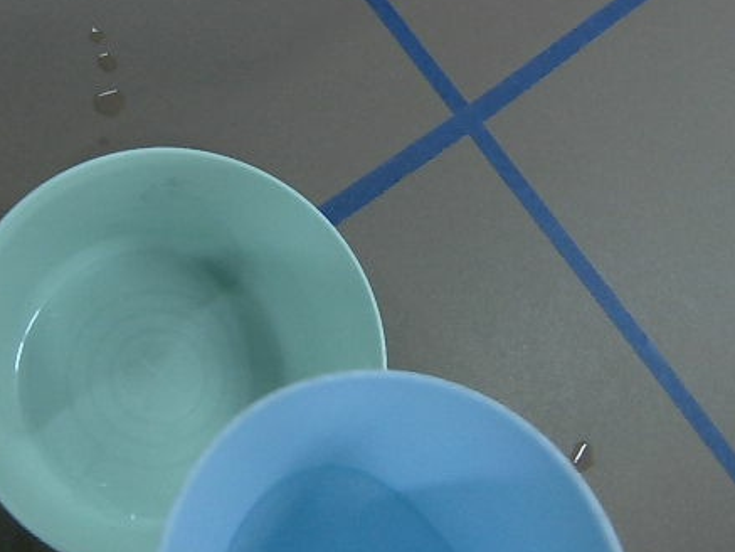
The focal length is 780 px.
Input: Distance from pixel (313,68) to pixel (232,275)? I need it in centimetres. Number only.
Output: 10.1
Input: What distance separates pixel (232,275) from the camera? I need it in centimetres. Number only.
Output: 25.8
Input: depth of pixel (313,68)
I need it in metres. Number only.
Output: 0.310
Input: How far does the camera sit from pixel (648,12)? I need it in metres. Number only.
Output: 0.408
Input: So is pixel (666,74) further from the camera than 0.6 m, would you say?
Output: nope
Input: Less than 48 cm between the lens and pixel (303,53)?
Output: yep
